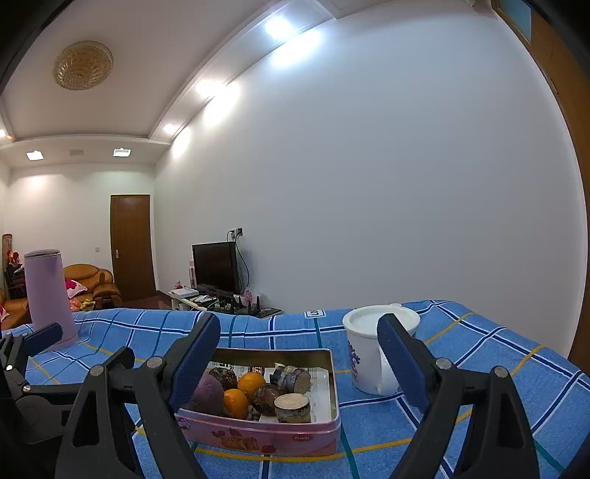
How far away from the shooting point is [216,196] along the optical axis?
7.163 ft

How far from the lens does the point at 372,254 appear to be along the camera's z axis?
3.947 feet

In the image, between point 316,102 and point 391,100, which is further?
point 316,102

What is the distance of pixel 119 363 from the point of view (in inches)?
4.16

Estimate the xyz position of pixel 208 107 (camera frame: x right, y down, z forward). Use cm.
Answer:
(-113.2, -187.4, 230.3)

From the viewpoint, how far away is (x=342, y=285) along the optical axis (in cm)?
134.7

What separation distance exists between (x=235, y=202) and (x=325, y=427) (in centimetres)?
200.6

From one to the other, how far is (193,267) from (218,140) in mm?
1477

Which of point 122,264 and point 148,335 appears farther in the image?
point 122,264

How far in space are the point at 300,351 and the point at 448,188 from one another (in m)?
1.046

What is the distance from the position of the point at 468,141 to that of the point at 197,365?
1267mm

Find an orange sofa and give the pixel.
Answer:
(92,282)

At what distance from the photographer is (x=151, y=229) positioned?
3.900 m

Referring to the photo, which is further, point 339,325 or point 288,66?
point 288,66

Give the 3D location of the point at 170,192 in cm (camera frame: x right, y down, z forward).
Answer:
(-205.2, -98.6, 315.7)

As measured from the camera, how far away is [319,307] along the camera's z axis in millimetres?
1466

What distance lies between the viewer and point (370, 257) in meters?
1.211

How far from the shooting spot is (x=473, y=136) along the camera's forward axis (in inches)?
29.20
